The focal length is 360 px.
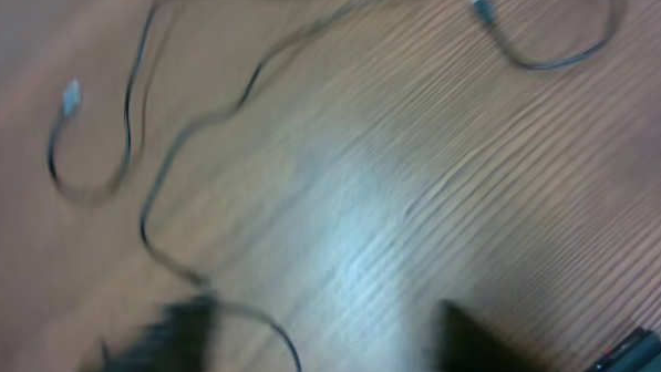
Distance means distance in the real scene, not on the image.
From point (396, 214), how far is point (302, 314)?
13.9 cm

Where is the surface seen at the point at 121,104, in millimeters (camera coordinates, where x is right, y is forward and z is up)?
(-275, 467, 107)

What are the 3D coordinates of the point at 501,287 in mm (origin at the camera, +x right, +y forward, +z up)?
(157, 331, -94)

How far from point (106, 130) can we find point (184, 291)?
24.0 cm

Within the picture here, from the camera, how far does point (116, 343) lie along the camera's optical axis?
1.300ft

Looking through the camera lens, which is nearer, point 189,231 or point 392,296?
point 392,296

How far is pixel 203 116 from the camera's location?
43.7cm

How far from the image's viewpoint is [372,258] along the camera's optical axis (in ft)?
1.183

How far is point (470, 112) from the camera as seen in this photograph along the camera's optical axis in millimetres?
372

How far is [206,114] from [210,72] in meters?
0.057

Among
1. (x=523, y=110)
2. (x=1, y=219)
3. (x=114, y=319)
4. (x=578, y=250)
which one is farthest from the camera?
(x=1, y=219)

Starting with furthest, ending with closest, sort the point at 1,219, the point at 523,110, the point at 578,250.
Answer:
1. the point at 1,219
2. the point at 523,110
3. the point at 578,250

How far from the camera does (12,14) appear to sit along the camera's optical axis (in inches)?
19.32

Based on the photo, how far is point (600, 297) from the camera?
31.4cm

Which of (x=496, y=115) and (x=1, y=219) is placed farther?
(x=1, y=219)

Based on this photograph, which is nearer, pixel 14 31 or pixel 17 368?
pixel 17 368

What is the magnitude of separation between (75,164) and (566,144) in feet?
1.872

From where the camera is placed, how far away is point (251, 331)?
1.212 ft

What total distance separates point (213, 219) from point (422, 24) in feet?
1.060

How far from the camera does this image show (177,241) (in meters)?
0.408

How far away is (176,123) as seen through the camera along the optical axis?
44.2cm

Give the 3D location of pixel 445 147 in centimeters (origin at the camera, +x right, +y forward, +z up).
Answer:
(11.8, 37.0, 3.9)

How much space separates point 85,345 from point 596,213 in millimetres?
550
